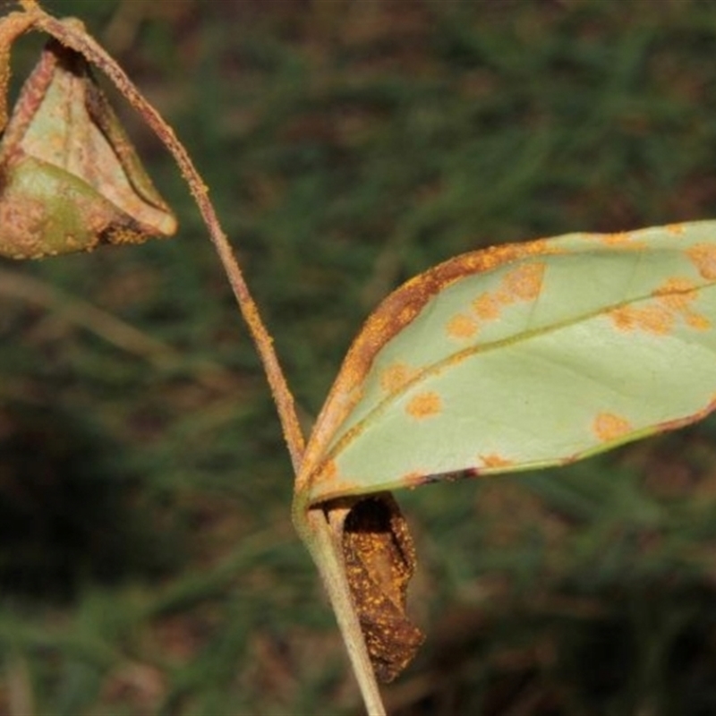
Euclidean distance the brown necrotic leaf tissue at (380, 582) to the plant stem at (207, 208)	0.043 meters
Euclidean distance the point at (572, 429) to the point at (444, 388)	0.015 meters
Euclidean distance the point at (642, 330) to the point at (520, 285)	0.012 meters
